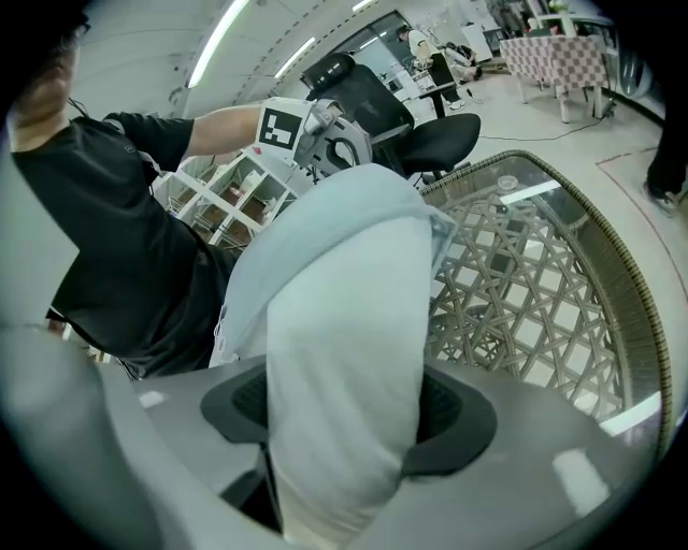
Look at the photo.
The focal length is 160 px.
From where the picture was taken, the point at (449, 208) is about 21.7 cm away.
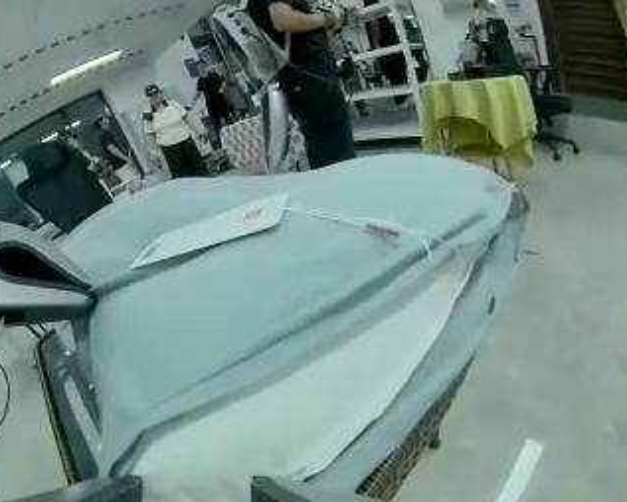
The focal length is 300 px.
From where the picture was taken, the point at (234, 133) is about 282.1 cm away.
